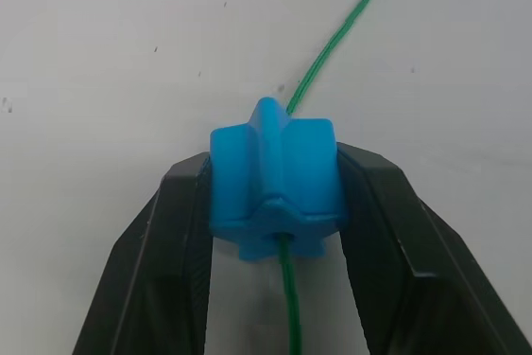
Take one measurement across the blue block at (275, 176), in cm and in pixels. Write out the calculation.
True span ≈ 3.1 cm
Edges: (271, 98), (279, 233)
Span in pixels = sqrt((279 - 271)^2 + (233 - 98)^2) = 135 px
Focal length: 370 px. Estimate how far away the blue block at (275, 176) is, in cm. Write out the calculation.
Distance = focal length * true span / span in pixels = 370 * 3.1 / 135 = 8.5 cm
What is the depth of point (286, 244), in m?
0.093
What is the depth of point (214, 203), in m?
0.086
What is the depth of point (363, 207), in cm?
7.2
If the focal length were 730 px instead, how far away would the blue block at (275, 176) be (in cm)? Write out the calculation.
Distance = focal length * true span / span in pixels = 730 * 3.1 / 135 = 16.8 cm
